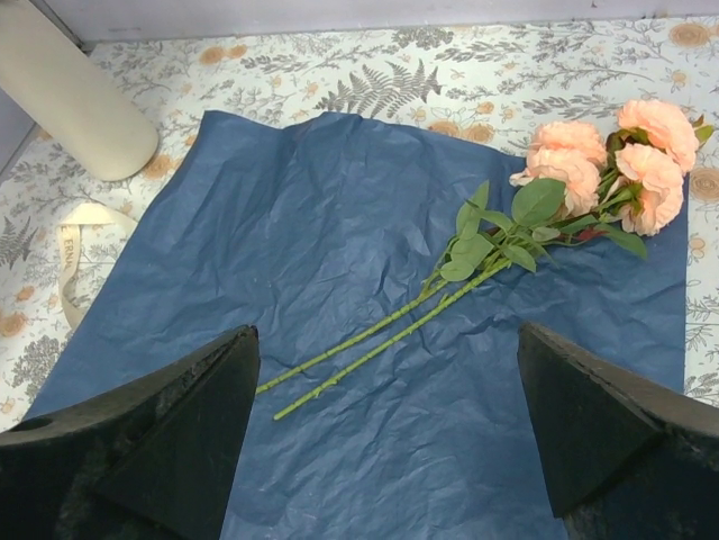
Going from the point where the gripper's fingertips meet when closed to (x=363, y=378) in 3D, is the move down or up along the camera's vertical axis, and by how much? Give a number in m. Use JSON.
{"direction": "down", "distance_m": 0.073}

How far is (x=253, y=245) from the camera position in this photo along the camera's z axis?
0.49m

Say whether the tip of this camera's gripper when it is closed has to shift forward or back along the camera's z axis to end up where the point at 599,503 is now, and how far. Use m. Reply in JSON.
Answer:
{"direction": "back", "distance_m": 0.061}

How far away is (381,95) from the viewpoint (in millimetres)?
583

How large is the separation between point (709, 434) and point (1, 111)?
97.1cm

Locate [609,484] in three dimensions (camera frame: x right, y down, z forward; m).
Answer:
(0.045, 0.038, 0.084)

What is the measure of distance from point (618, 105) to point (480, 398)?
0.34 metres

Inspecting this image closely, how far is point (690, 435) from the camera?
0.06 metres

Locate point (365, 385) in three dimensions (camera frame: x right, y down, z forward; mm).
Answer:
(6, 98, 415)

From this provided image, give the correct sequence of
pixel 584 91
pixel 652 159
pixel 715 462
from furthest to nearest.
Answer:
pixel 584 91
pixel 652 159
pixel 715 462

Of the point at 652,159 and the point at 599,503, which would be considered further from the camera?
the point at 652,159

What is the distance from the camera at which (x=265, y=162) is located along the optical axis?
1.800ft

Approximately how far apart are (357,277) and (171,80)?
0.47 m

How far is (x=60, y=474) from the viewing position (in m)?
0.06

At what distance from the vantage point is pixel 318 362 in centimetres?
43.6

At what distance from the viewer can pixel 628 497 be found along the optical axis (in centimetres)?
7.7

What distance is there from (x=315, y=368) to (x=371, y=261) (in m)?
0.11

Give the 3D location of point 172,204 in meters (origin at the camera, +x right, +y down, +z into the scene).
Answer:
(-0.206, -0.073, 0.552)

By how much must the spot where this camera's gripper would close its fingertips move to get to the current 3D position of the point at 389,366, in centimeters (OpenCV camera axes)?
(1.7, 6.3, 26.7)

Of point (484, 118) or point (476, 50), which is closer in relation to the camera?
point (484, 118)

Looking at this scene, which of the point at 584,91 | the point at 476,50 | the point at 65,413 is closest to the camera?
the point at 65,413

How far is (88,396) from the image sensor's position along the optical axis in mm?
478

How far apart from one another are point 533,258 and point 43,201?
617 millimetres

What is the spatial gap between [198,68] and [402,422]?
581 millimetres

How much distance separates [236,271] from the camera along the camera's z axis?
49.6 cm

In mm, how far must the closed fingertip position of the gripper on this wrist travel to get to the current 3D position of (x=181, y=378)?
66

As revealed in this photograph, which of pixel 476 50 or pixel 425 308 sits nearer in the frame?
pixel 425 308
